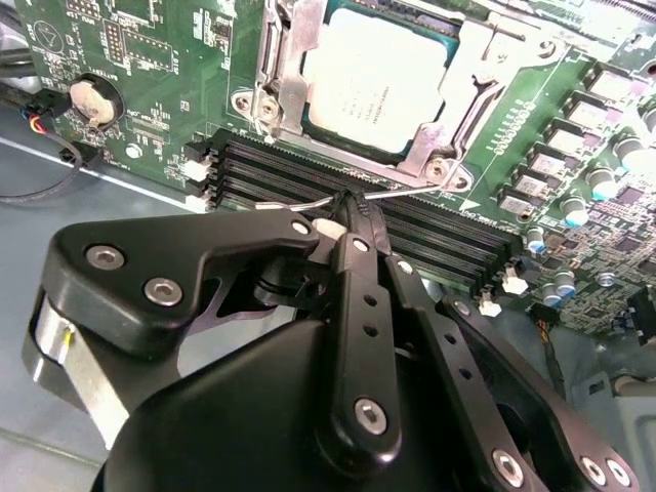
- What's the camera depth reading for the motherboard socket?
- The depth is 5.2 inches.
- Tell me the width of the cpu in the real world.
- I'd say 1.9 inches.
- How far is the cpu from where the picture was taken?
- Depth: 5.4 inches.
